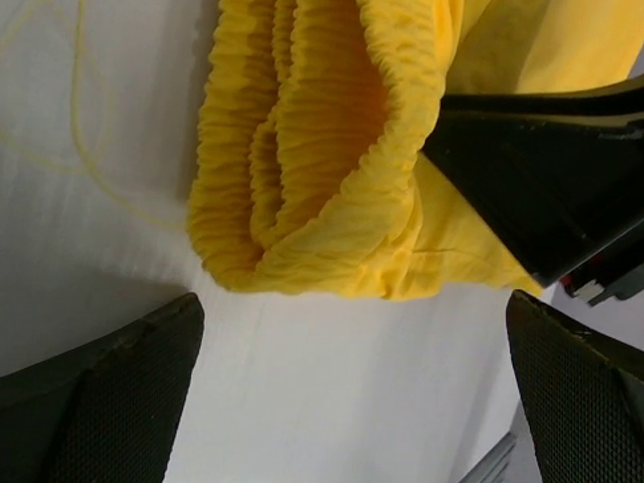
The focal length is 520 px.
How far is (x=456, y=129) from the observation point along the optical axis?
7.51 inches

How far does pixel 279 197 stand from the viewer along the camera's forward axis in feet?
0.45

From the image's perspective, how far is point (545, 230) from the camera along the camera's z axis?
0.19 m

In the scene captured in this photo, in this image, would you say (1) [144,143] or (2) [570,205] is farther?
(2) [570,205]

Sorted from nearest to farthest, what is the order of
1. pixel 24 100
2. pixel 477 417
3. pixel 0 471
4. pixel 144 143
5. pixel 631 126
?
pixel 0 471, pixel 24 100, pixel 144 143, pixel 631 126, pixel 477 417

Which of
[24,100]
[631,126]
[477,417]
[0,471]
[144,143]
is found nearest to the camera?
[0,471]

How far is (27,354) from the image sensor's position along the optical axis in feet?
0.37

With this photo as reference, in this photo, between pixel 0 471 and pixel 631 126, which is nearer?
pixel 0 471

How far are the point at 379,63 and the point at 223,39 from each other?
4.0 centimetres

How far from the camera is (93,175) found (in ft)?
0.37

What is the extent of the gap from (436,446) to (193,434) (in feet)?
0.94

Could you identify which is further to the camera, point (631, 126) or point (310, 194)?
point (631, 126)

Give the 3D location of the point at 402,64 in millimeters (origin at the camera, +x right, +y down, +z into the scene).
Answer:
(18, -40, 118)

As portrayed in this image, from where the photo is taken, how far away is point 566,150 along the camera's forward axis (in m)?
0.18

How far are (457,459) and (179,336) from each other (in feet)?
1.34

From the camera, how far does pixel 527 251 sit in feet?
0.64

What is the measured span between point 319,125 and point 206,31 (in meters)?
0.04

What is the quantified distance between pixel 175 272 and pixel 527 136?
129mm

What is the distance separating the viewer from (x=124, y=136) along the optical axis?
0.12 metres

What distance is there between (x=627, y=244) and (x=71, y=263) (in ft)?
0.59

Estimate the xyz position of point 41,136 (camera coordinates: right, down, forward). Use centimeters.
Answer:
(-5.3, -2.0, 10.2)

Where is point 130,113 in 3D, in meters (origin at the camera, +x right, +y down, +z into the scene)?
(-0.041, -0.028, 0.115)

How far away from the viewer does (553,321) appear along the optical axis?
117 mm
